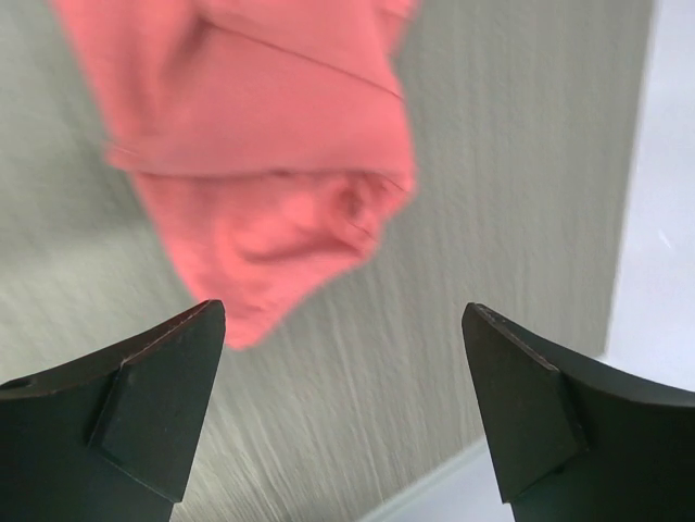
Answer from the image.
Q: Still short of the cloth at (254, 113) after the jaws advance 70mm straight ahead?
A: Yes.
Q: Give me the side offset to the cloth, measured from the fingertips. Give it in millimetres. Answer in a sentence.
A: The lateral offset of the cloth from the gripper fingertips is 40mm to the left.
